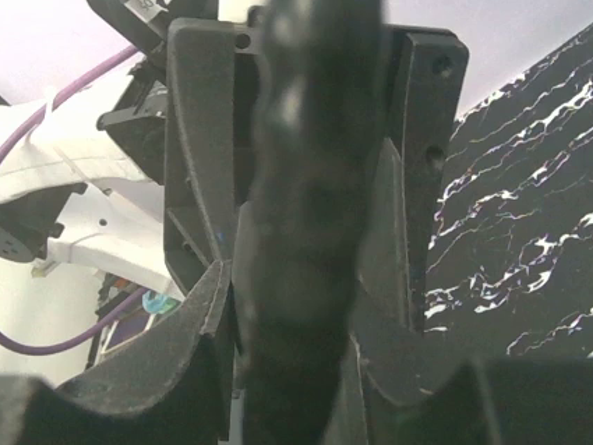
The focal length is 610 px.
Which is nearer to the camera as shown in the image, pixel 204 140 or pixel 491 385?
pixel 491 385

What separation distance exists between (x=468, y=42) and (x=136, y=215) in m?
0.468

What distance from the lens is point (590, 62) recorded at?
0.641m

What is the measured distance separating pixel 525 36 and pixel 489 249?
0.311 metres

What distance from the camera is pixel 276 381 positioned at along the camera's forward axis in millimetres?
103

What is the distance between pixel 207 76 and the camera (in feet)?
0.651

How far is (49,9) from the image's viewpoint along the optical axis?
697 millimetres

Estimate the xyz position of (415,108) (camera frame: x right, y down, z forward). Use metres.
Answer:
(0.042, -0.041, 0.215)

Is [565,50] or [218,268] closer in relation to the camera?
[218,268]

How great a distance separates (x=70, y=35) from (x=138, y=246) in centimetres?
33.9

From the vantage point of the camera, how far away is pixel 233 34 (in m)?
0.198

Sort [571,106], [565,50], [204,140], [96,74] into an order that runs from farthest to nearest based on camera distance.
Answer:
[565,50] > [571,106] > [96,74] > [204,140]

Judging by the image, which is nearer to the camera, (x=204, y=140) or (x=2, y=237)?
(x=204, y=140)

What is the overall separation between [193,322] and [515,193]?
0.567m

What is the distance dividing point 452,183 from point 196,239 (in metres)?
0.520

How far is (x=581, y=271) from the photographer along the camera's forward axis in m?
0.515

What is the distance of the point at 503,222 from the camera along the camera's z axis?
0.606 meters

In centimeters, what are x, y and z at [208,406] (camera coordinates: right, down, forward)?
(-1.3, 2.7, 9.1)

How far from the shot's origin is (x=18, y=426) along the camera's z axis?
0.034m

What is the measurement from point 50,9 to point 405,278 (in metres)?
0.647

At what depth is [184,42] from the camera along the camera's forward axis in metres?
0.194

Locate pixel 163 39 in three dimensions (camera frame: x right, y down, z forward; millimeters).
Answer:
(-62, -86, 278)

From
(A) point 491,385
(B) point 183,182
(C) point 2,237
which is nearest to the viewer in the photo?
(A) point 491,385
